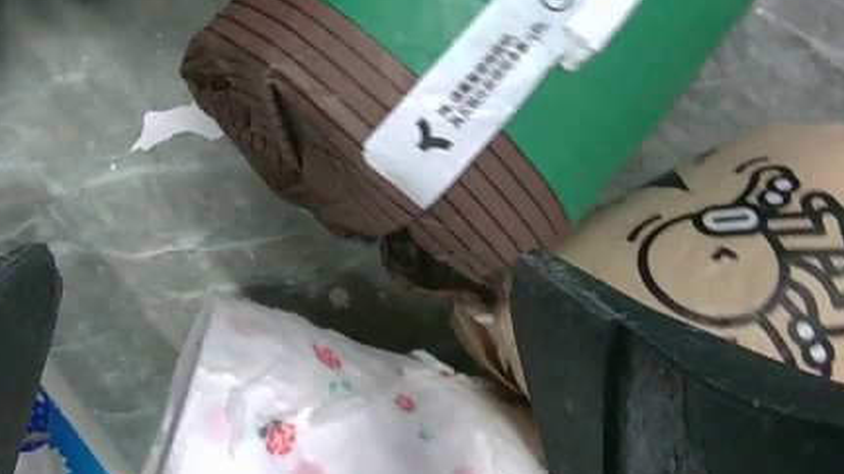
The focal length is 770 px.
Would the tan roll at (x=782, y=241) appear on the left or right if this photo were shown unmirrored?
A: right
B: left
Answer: A
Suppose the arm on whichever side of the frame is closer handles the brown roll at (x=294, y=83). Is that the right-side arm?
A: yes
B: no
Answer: B
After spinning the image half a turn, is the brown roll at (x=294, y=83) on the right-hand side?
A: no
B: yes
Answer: B
